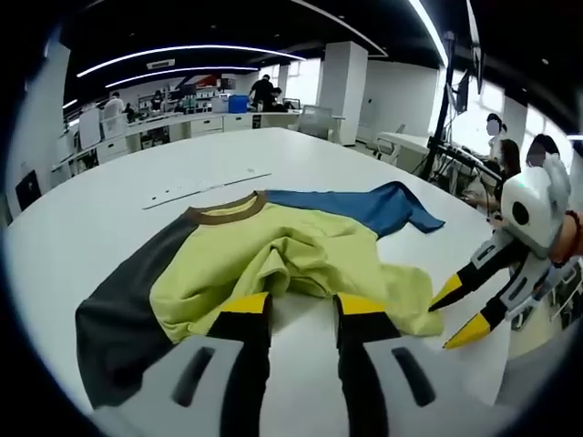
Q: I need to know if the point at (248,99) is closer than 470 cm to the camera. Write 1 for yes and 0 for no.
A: 1
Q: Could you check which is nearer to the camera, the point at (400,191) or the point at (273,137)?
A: point at (400,191)
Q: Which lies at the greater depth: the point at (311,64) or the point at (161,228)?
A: point at (311,64)
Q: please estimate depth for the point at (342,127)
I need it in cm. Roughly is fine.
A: 397
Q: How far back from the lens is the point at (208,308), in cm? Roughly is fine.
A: 14
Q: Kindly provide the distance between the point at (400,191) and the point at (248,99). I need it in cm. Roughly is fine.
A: 246
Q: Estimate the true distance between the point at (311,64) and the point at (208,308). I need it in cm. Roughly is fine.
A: 633
